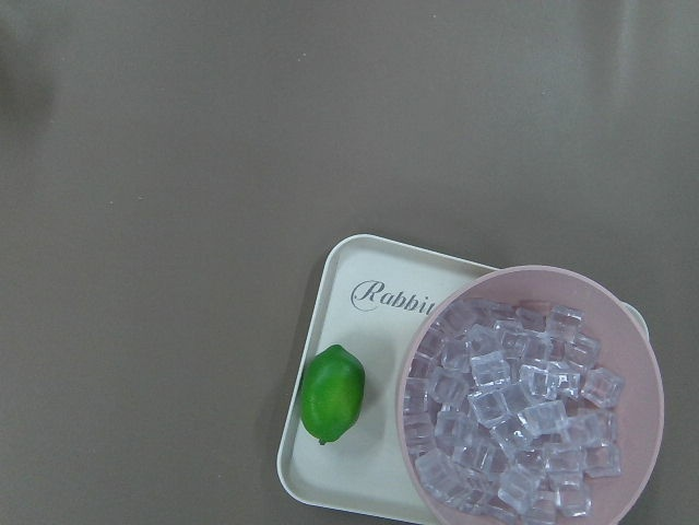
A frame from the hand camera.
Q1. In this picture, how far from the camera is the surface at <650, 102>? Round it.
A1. Around 0.49 m.

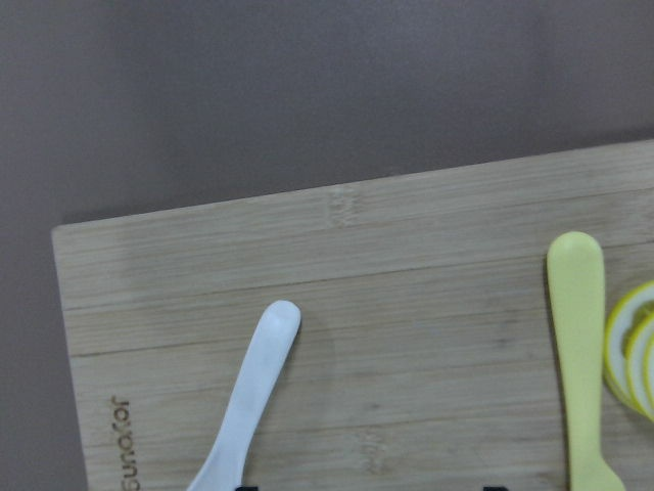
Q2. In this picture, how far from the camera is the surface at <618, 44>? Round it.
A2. Around 0.21 m.

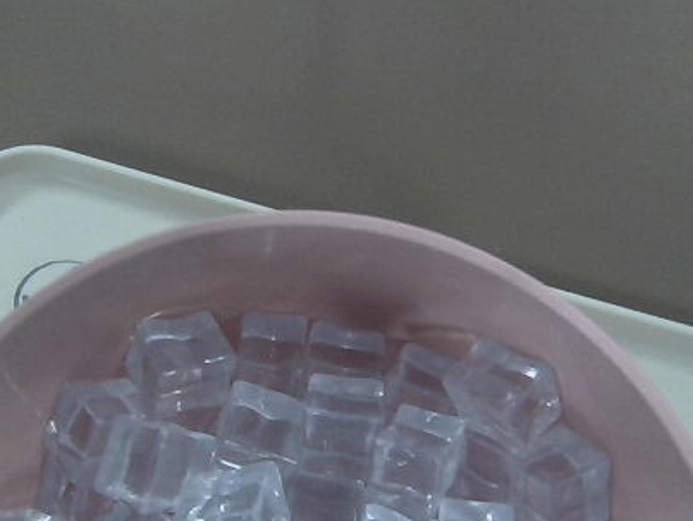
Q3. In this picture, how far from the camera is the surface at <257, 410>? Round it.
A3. Around 0.22 m.

